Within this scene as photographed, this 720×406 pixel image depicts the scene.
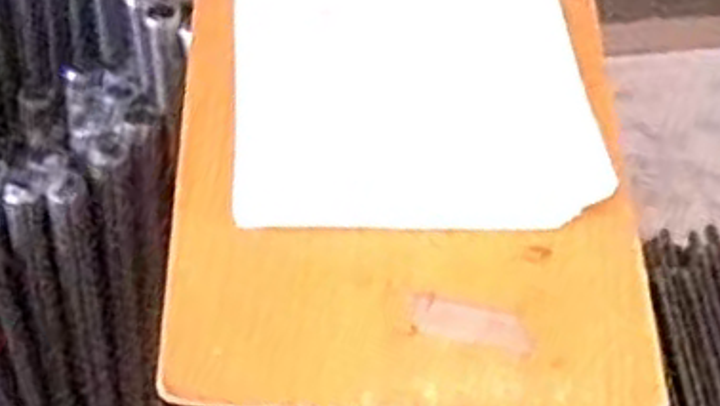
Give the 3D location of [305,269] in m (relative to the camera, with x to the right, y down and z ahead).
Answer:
(-0.022, 0.027, 0.482)

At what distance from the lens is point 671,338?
1.974ft

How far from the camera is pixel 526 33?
1.857 ft

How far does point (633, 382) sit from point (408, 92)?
0.533 ft

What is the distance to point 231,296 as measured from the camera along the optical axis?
0.468 meters

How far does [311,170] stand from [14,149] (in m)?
0.293

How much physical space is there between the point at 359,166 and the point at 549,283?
94 millimetres

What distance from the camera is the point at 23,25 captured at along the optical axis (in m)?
0.731

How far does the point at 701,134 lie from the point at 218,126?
311mm

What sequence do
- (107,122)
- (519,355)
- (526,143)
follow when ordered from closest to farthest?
(519,355)
(526,143)
(107,122)

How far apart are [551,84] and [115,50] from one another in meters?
0.320

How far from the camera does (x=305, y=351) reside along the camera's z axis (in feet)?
1.517

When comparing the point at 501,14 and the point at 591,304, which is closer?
the point at 591,304

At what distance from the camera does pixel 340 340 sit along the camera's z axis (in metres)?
0.466

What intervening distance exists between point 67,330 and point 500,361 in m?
0.362

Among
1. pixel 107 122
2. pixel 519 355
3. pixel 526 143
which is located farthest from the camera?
pixel 107 122

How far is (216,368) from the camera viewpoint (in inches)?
17.93

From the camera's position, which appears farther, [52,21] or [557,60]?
[52,21]

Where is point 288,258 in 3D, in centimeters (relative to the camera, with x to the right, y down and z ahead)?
(-2.9, 2.2, 48.4)

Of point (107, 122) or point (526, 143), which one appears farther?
point (107, 122)

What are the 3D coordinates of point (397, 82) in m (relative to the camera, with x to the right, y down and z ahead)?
(0.017, -0.055, 0.546)

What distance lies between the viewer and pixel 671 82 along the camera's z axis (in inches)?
27.96

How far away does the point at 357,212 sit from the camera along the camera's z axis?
50.2 cm
